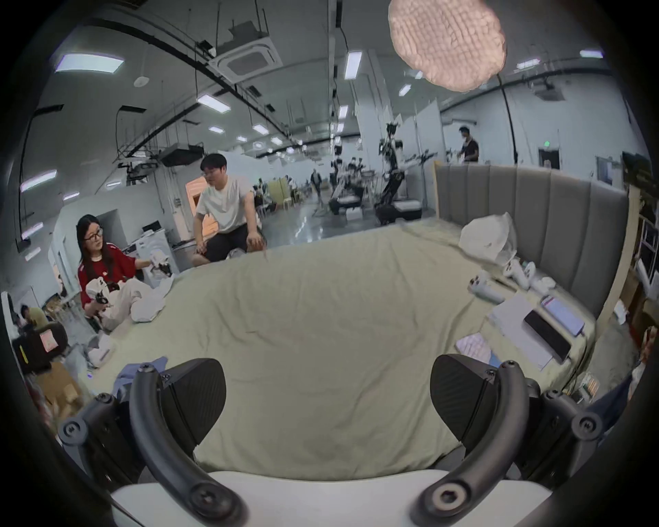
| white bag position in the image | <489, 239> |
